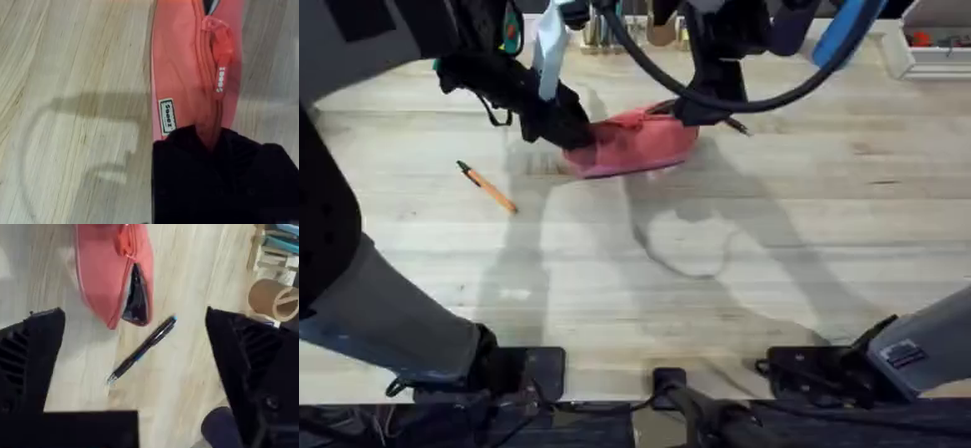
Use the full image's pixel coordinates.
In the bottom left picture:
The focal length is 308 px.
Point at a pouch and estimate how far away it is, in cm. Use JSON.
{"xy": [109, 252], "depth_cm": 35.1}
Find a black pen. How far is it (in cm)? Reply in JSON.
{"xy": [141, 349], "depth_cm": 47.9}
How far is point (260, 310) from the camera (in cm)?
51.3
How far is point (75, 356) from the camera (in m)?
0.449
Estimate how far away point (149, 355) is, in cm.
49.3
